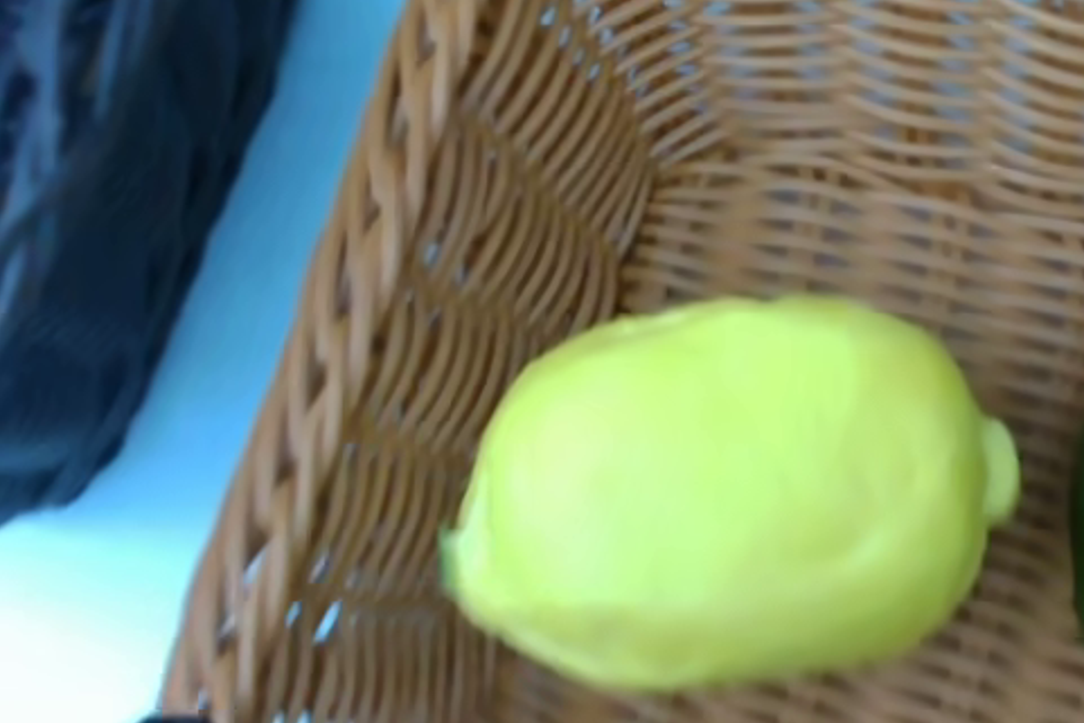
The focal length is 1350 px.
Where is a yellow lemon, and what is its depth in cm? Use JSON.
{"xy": [726, 489], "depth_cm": 18.5}
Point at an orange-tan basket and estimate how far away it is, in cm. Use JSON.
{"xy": [981, 106], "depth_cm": 24.0}
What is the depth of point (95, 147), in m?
0.197
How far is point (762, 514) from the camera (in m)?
0.184
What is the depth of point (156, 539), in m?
0.265
